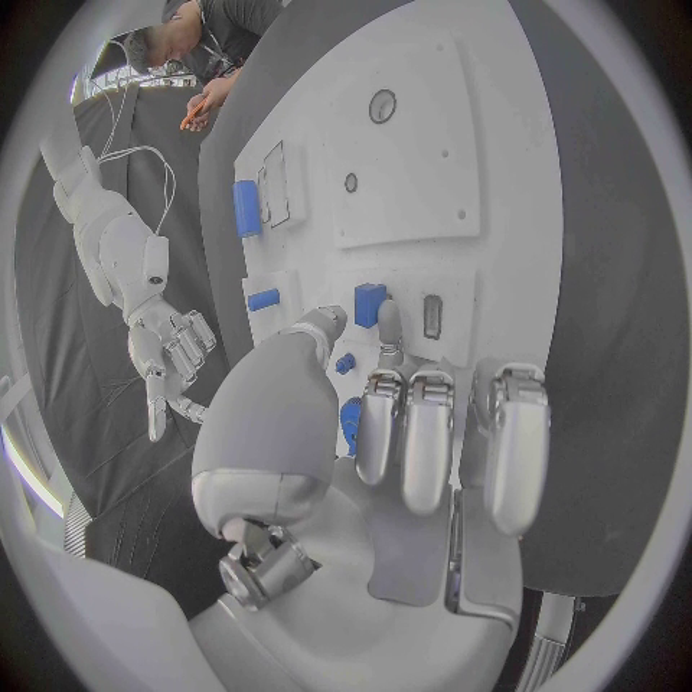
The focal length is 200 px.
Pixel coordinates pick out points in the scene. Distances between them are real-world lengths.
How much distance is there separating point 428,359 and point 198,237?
4.220 feet

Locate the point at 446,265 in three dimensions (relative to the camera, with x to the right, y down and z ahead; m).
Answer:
(0.064, -0.042, 0.114)

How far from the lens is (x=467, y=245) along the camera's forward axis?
0.336ft

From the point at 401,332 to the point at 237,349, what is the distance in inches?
18.87

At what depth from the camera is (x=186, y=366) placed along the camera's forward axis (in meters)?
0.19

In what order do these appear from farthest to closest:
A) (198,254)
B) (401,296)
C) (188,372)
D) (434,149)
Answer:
(198,254), (188,372), (401,296), (434,149)

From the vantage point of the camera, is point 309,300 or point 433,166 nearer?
point 433,166

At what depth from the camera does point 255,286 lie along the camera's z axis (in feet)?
0.87

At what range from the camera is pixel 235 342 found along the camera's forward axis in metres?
0.48

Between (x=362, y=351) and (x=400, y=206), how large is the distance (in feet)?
0.36

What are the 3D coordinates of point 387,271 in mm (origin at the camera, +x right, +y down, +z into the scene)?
(28, -44, 135)

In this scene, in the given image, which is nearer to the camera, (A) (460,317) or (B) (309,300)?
(A) (460,317)

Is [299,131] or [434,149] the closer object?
[434,149]

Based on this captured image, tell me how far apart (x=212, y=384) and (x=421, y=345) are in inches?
51.17

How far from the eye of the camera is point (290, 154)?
0.506 ft

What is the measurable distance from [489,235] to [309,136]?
0.18 meters

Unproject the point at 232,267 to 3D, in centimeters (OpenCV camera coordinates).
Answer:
(-25.0, -13.8, 36.6)

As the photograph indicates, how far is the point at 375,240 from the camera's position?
0.13 meters

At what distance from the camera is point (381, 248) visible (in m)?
0.14

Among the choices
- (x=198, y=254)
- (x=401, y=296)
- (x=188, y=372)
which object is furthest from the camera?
(x=198, y=254)

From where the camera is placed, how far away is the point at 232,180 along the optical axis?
11.28 inches

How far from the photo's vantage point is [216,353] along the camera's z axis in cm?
104.7

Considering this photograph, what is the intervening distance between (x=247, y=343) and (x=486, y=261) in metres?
0.44
